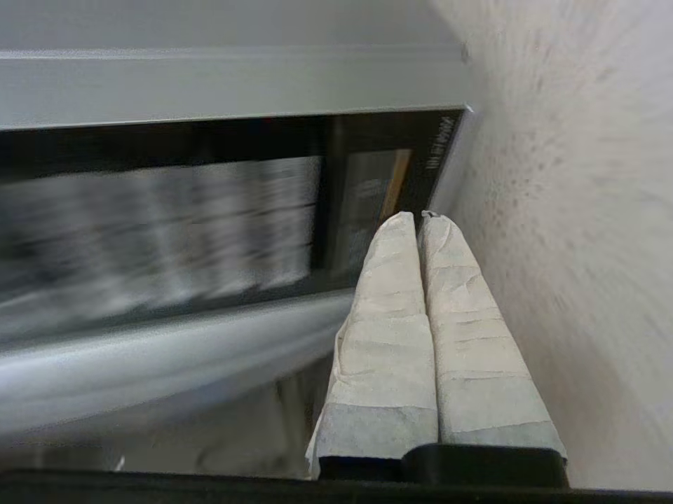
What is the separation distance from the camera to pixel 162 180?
5.06 inches

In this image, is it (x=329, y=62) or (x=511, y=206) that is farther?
(x=511, y=206)

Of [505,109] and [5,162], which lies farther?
[505,109]

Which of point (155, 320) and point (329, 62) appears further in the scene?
point (155, 320)

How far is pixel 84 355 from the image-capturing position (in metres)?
0.172

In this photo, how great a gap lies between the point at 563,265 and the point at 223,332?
0.429ft

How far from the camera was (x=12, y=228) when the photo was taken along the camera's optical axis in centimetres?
12.6

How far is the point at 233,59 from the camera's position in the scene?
0.414 ft

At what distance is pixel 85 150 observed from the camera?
116 mm

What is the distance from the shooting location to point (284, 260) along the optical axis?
172 mm

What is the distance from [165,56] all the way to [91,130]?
0.092 feet

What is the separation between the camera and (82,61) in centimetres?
11.7

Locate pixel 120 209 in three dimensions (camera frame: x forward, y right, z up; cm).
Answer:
(13.2, -6.1, 1.2)

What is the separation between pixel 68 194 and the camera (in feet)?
0.405

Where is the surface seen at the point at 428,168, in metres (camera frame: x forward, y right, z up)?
(0.155, 0.032, 0.029)

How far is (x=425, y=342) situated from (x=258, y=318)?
4.55 inches
